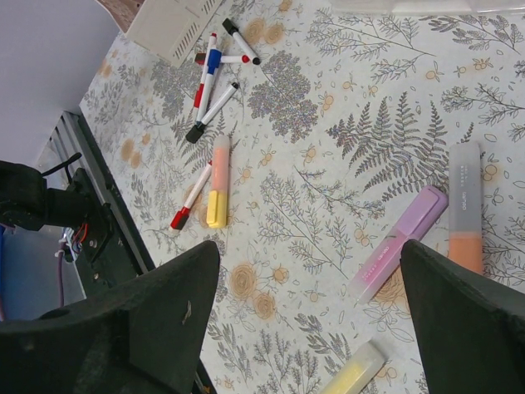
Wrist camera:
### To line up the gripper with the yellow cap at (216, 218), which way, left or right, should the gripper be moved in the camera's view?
left

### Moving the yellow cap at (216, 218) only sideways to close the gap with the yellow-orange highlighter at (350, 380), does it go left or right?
right

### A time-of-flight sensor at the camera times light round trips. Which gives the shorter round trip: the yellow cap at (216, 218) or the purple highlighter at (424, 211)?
the purple highlighter

